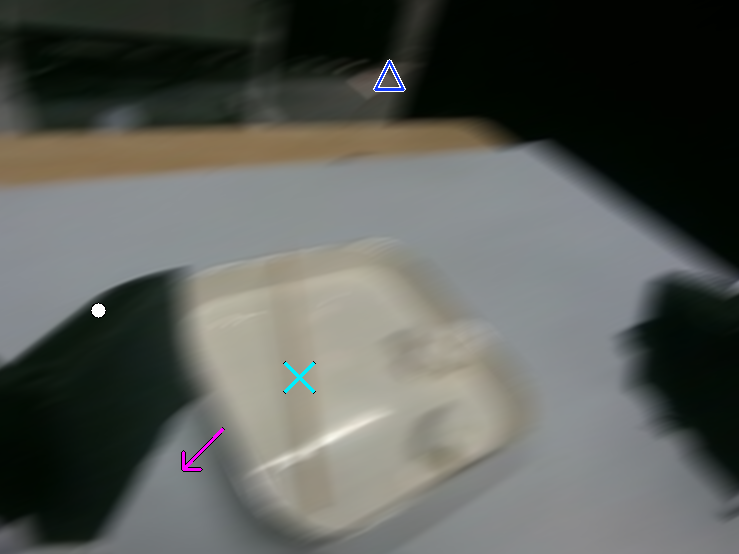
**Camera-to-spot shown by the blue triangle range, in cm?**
257.8 centimetres

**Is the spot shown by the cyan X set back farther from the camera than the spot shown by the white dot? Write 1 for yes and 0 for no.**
1

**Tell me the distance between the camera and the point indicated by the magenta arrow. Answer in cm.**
20.0 centimetres

